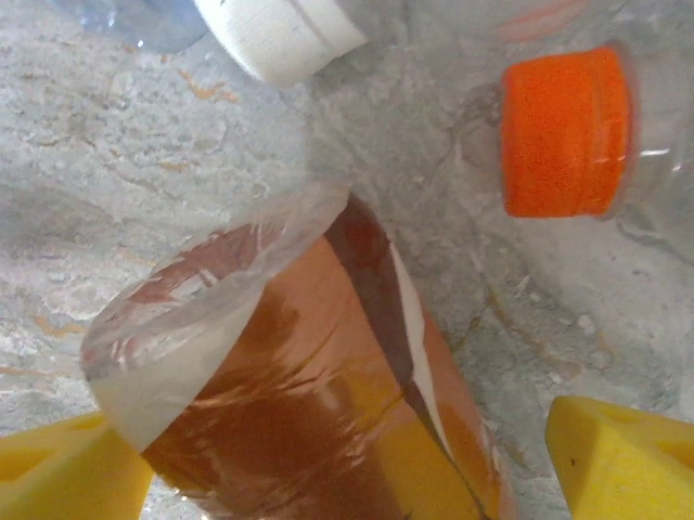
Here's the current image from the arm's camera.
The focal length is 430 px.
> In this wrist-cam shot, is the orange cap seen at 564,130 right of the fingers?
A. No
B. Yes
B. Yes
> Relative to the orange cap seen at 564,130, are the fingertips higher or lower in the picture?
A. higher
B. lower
B. lower
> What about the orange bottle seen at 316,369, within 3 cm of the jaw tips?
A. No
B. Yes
A. No
